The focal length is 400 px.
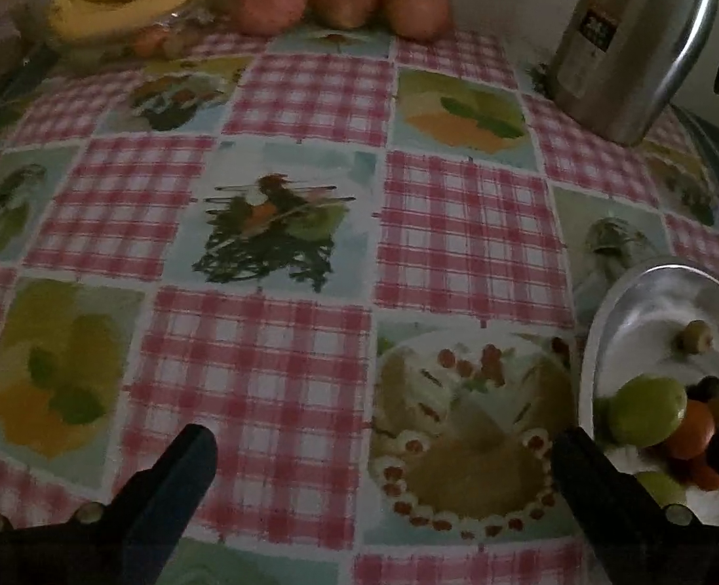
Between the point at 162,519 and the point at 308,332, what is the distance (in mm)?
139

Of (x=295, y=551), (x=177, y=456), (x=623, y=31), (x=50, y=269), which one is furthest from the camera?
(x=623, y=31)

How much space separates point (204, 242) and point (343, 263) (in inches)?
3.35

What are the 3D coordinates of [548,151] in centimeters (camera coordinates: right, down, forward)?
(15.2, -11.6, 28.9)

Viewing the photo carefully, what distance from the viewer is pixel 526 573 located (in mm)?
152

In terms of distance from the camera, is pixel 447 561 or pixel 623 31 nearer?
pixel 447 561

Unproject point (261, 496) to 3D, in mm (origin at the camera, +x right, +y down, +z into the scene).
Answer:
(-46, 93, 165)

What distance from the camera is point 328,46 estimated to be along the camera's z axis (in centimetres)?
33.8

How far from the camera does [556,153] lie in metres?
0.29

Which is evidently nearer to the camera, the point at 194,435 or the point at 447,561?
the point at 194,435

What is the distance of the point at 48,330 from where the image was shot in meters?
0.19

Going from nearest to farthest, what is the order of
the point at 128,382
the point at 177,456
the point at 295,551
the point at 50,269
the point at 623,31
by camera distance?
the point at 177,456 < the point at 295,551 < the point at 128,382 < the point at 50,269 < the point at 623,31

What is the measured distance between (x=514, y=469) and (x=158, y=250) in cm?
23.4

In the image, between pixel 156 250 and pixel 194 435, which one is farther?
pixel 156 250

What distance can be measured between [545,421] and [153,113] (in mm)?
358

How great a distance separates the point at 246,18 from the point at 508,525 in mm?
456

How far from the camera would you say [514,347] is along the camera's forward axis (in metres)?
0.21

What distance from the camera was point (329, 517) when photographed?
0.16 meters

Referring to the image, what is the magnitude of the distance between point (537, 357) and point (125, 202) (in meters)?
0.28

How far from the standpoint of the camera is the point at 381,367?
0.20m

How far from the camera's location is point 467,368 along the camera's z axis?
202 mm

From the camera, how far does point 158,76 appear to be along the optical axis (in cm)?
30.6

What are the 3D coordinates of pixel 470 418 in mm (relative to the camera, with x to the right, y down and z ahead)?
(56, 63, 190)
